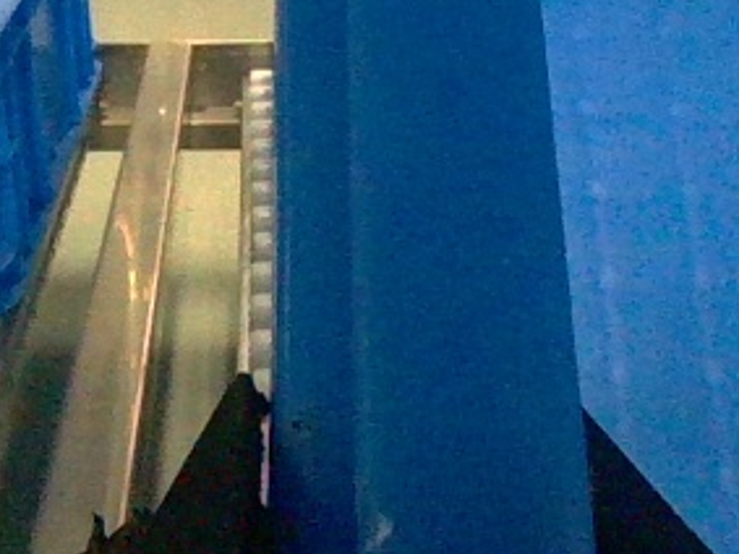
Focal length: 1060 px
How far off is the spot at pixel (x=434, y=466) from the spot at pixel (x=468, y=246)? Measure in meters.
0.015 m
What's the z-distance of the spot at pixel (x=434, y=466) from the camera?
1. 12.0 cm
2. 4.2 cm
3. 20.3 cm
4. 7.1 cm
4
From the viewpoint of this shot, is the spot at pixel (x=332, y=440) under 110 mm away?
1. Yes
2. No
1
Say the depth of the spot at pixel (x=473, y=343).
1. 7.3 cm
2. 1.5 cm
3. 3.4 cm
1
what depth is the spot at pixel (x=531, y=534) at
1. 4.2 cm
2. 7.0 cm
2
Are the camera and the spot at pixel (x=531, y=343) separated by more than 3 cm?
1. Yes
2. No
1
